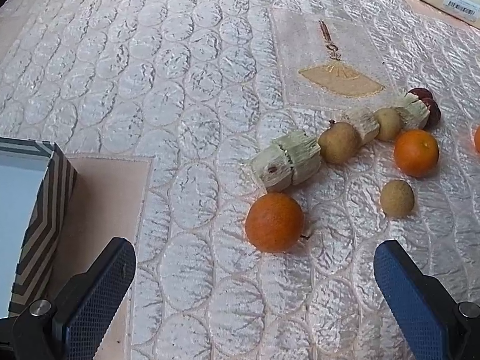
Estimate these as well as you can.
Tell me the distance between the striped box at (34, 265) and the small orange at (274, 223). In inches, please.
Around 5.2 in.

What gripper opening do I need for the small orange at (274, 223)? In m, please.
Maybe 0.030 m.

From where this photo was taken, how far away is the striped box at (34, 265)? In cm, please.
Somewhere near 13.4 cm.

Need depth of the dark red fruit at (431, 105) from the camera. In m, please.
About 0.223 m from the camera.

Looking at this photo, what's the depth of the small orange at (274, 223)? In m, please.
0.157 m from the camera.

